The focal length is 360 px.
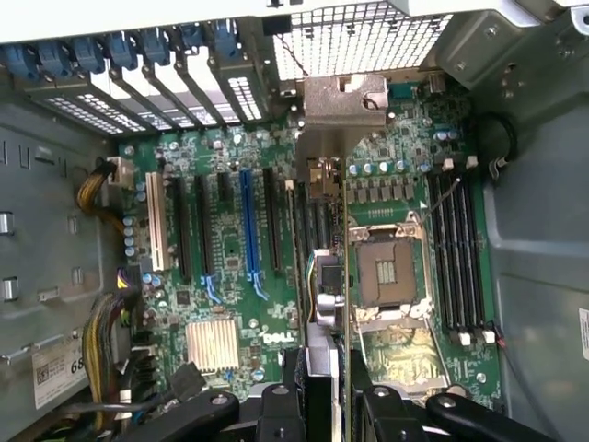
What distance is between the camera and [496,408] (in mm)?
312

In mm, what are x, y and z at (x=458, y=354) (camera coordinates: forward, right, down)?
(315, 145, 113)

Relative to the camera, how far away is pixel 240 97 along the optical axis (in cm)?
26.3

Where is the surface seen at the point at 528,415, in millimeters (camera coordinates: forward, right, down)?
(277, 182, 147)

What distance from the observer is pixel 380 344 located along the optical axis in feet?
1.044

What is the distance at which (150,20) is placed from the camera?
0.177m

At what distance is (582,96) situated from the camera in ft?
0.631

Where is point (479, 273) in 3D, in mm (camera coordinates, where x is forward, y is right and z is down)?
(313, 162, 42)

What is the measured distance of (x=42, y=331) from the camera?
231 millimetres

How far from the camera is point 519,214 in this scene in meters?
0.270

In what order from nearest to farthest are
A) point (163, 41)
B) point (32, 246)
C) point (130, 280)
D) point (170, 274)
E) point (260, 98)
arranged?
point (163, 41)
point (32, 246)
point (260, 98)
point (130, 280)
point (170, 274)

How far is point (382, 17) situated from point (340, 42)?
0.111 feet

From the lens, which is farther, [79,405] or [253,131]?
[253,131]

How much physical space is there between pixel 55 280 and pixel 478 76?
0.327 meters

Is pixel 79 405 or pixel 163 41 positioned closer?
pixel 163 41

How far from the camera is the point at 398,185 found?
0.321 metres

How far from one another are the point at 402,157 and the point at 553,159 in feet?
0.393

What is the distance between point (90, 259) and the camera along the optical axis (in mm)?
288

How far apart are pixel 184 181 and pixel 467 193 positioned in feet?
0.829

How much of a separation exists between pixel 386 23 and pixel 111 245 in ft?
0.909

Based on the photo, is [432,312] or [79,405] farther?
[432,312]

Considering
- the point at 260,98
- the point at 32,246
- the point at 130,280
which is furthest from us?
the point at 130,280

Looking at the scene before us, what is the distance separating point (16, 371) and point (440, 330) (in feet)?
1.016
